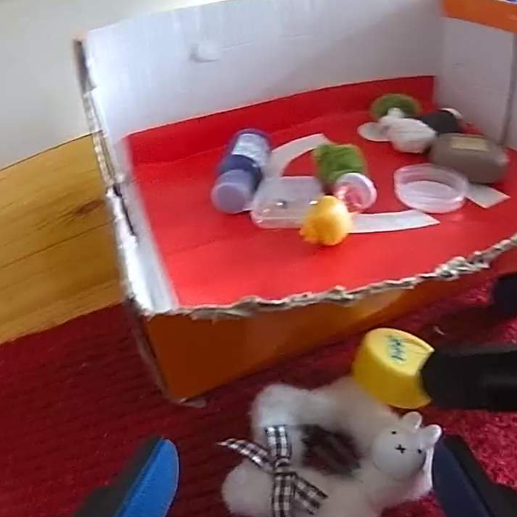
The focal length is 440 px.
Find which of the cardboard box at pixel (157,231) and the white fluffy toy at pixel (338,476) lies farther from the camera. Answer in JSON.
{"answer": "cardboard box"}
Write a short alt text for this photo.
A fluffy white item with a checked bow and a yellow cap lie on a red rug in front of an open cardboard box of small objects.
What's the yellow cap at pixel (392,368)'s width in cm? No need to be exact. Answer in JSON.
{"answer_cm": 2}
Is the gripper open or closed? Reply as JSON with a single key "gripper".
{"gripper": "open"}
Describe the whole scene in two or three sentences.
An open cardboard box with a red bottom and white inner walls sits on a dark red rug, with wooden flooring to the left. Inside are small items, including a purple bottle, clear plastic containers, a green fuzzy item and a small orange-yellow object. In front of the box are a yellow cap and a fluffy white ring-shaped item with a small animal face and a black-and-white checked bow, with parts of a gripper at the edges of the view.
